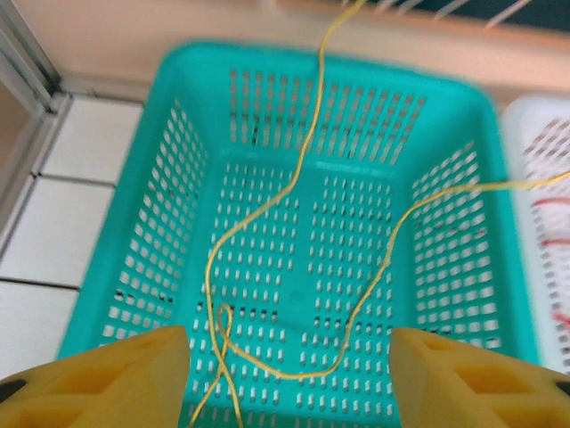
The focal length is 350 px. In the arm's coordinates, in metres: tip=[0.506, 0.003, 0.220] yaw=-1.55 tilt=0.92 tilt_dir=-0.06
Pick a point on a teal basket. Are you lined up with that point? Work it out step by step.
Teal basket: at (403, 135)
Going straight down, the gripper lands at: (259, 373)
Error right in the picture: about 0.123 m
Error up in the picture: about 0.197 m
Picture right, in the arm's axes = (cos(yaw), sin(yaw)) = (cos(-1.55), sin(-1.55)) = (0.021, -1.000)
Picture up, in the arm's axes = (-sin(yaw), cos(yaw)) = (1.000, 0.021)
Move = error right * picture right + error up * picture up = 0.123 * (0.021, -1.000) + 0.197 * (1.000, 0.021) = (0.200, -0.119) m
Goal = tip + move = (0.506, 0.003) + (0.200, -0.119) = (0.706, -0.116) m
Length of the move = sqrt(0.200^2 + (-0.119)^2) = 0.233 m
Lined up (within 0.02 m)? 0.233 >= 0.02, so no
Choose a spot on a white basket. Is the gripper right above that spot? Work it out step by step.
White basket: at (535, 120)
Going straight down, the gripper lands at: (259, 373)
Error right in the picture: about 0.210 m
Error up in the picture: about 0.180 m
Picture right, in the arm's axes = (cos(yaw), sin(yaw)) = (cos(-1.55), sin(-1.55)) = (0.021, -1.000)
Picture up, in the arm's axes = (-sin(yaw), cos(yaw)) = (1.000, 0.021)
Move = error right * picture right + error up * picture up = 0.210 * (0.021, -1.000) + 0.180 * (1.000, 0.021) = (0.184, -0.206) m
Goal = tip + move = (0.506, 0.003) + (0.184, -0.206) = (0.690, -0.203) m
Length of the move = sqrt(0.184^2 + (-0.206)^2) = 0.276 m
Lined up (within 0.02 m)? 0.276 >= 0.02, so no
